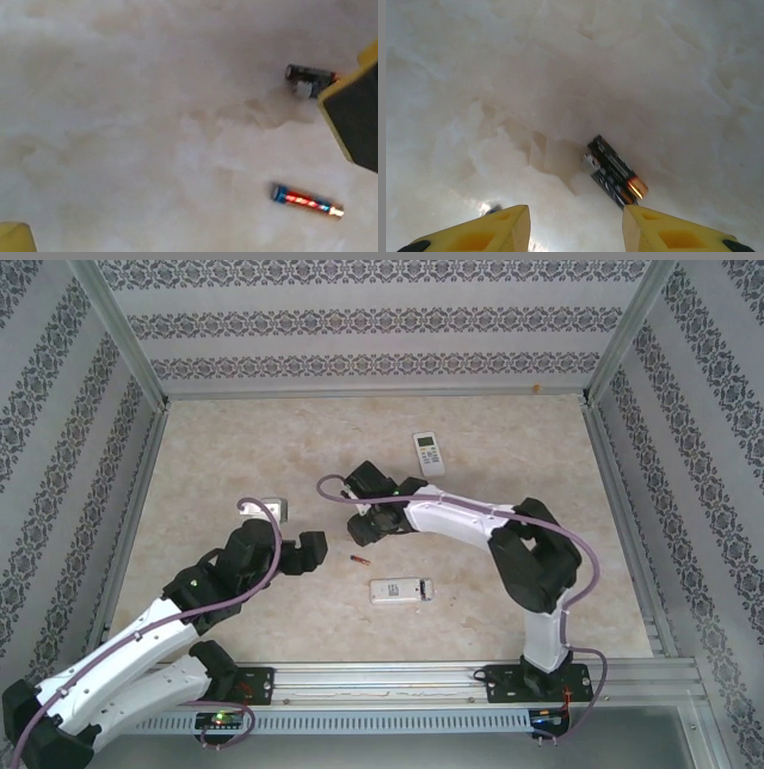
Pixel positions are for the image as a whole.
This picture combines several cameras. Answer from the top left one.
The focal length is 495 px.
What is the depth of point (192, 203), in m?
0.268
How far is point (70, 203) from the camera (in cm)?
24.8
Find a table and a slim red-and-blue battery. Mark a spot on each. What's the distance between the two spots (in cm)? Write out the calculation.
Table: at (157, 104), depth ~ 28.5 cm
Slim red-and-blue battery: at (307, 199), depth ~ 28.1 cm
Gap across the image ~ 10.2 cm
Depth gap = 28.5 - 28.1 = 0.4 cm
Total distance = sqrt(gap across the image**2 + depth gap**2) = sqrt(10.2**2 + 0.4**2) = 10.2 cm
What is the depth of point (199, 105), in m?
0.294
